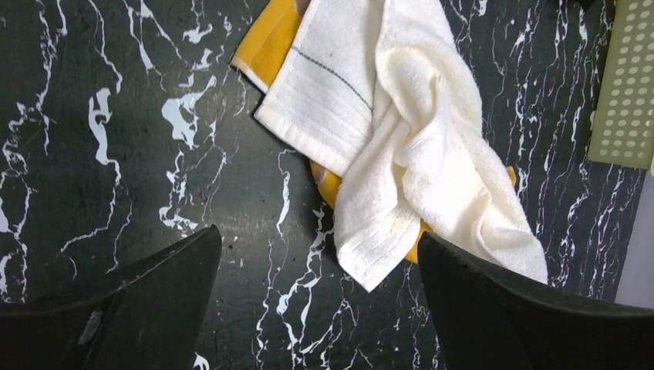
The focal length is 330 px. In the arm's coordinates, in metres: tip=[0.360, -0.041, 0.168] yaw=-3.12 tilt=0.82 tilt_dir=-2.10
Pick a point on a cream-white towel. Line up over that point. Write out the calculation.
Cream-white towel: at (373, 54)
Where the gripper would land: (232, 178)
Offset right in the picture ≈ 0.121 m
Offset up in the picture ≈ 0.105 m
Picture right, in the arm's axes = (cos(yaw), sin(yaw)) = (cos(-3.12), sin(-3.12)) = (-1.000, -0.022)
Picture up, in the arm's axes = (-sin(yaw), cos(yaw)) = (0.022, -1.000)
Move = offset right · picture right + offset up · picture up = 0.121 · (-1.000, -0.022) + 0.105 · (0.022, -1.000) = (-0.119, -0.108) m
Target = tip + move = (0.360, -0.041) + (-0.119, -0.108) = (0.241, -0.149) m
Distance to move = √((-0.119)² + (-0.108)²) = 0.161 m
Lined up before moving (within 0.02 m)? 0.161 ≥ 0.02, so no
